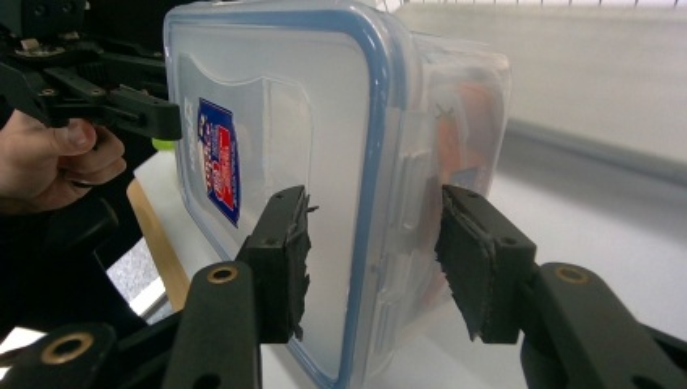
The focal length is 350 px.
Operator: what is distance of pixel x=401, y=167 to the camera
Answer in m. Tell me briefly.
Robot: 0.089 meters or so.
Operator: How far are pixel x=655, y=170 and pixel x=619, y=170 from each other, in m? Tell me briefly.
Robot: Roughly 0.017 meters.
Operator: Report the depth value at pixel x=655, y=170. Answer in m. Tell me briefly.
Robot: 0.211 meters.
